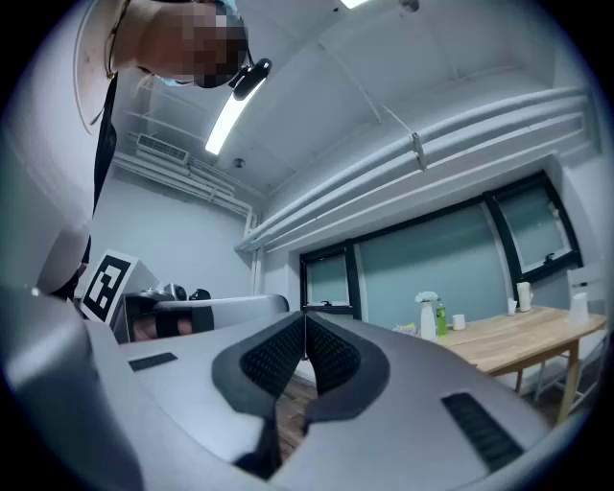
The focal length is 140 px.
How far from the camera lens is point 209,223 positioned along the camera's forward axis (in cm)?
227.9

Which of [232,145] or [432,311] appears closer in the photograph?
[432,311]

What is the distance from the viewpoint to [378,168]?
3.598ft

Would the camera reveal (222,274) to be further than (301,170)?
No

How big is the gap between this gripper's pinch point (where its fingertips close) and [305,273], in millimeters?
2169

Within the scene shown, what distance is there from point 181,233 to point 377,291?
2902 mm

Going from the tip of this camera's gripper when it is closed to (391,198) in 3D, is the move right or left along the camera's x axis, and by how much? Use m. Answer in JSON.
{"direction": "right", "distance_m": 0.872}

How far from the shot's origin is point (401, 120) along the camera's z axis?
1276 millimetres

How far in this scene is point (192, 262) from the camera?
1.899m

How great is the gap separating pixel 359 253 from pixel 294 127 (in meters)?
2.021

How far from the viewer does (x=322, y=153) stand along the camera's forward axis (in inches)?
85.20

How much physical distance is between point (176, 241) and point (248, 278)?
4.573ft

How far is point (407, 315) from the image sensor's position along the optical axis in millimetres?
1196

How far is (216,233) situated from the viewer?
7.635ft

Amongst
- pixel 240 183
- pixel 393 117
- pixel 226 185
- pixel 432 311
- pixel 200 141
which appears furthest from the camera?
pixel 240 183

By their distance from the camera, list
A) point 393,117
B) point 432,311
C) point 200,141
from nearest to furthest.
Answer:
1. point 432,311
2. point 393,117
3. point 200,141

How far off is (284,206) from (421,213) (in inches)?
79.84

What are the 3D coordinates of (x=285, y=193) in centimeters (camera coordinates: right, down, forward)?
(-41.6, -91.4, 260.2)

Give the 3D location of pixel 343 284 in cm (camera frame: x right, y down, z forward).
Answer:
(46.0, 53.8, 177.1)

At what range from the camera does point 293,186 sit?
2.481m

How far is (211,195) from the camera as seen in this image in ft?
7.055

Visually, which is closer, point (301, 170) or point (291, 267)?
point (291, 267)

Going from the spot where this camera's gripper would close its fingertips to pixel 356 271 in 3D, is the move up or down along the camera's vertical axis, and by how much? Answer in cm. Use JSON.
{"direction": "down", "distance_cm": 30.6}

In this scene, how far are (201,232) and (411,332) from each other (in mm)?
2952

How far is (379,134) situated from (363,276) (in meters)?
1.804

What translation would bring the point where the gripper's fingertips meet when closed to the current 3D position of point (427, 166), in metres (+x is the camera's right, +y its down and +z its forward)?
(1.025, -0.699, 0.833)

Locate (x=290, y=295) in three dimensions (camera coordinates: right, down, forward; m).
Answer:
(-0.252, 0.774, 2.001)
